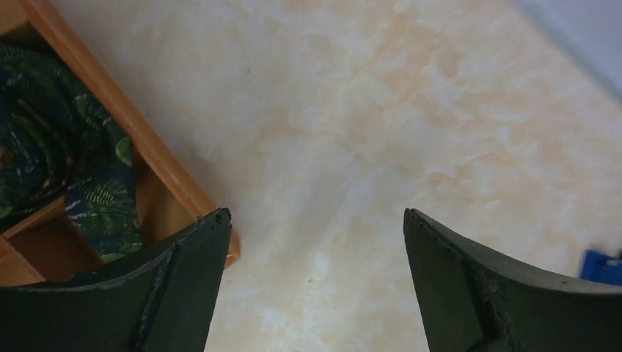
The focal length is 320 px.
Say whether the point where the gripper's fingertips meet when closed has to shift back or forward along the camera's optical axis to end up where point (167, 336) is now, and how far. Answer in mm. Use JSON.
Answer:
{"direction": "back", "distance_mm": 65}

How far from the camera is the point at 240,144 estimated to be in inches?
9.40

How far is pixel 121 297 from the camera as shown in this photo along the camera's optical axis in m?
0.064

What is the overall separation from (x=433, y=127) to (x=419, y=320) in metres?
0.171

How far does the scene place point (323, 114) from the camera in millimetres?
252

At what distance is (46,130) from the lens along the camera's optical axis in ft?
0.518

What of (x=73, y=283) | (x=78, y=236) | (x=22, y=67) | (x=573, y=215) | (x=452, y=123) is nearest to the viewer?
(x=73, y=283)

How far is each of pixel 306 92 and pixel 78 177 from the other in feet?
0.521

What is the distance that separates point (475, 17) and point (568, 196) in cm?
20.0

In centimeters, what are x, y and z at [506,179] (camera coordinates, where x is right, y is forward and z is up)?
(18.0, 29.7, -0.3)

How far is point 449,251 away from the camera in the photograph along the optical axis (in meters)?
0.096

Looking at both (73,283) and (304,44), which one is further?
(304,44)

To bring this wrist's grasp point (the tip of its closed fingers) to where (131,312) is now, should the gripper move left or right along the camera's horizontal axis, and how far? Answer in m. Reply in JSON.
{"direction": "left", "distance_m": 0.040}

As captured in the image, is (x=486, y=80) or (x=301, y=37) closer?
(x=301, y=37)

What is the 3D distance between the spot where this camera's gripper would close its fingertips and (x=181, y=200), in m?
0.087

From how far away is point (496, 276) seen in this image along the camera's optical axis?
0.240 ft

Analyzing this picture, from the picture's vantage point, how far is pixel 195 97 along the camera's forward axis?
0.753 feet

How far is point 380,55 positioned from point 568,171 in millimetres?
228

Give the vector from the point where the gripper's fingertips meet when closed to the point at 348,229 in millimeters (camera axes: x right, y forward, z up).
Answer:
(26, 113, -25)

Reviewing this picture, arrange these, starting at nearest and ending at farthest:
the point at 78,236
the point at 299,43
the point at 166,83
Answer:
the point at 78,236 → the point at 166,83 → the point at 299,43

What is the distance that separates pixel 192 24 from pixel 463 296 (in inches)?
9.37

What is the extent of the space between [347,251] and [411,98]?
141mm

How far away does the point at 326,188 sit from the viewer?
25.6cm

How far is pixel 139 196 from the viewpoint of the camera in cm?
22.1

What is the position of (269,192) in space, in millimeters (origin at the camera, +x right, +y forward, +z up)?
(-36, 246, -13)

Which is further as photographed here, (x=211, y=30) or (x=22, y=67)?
(x=211, y=30)

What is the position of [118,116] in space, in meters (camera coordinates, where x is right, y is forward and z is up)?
(-0.109, 0.173, 0.032)
